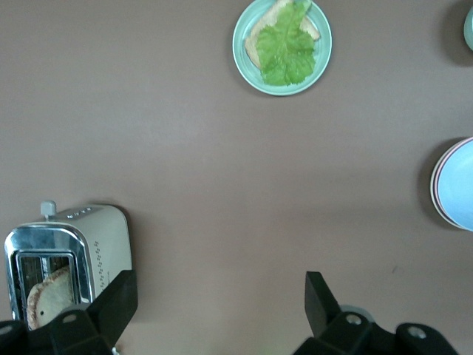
Input: Work out how far left or right the toaster near (x=83, y=240) is from the claw.
A) 25.7cm right
B) 25.7cm left
Output: B)
Input: Does the TCP fall short of the toaster near (x=83, y=240) after 40cm along its heading?
A) Yes
B) No
Output: B)
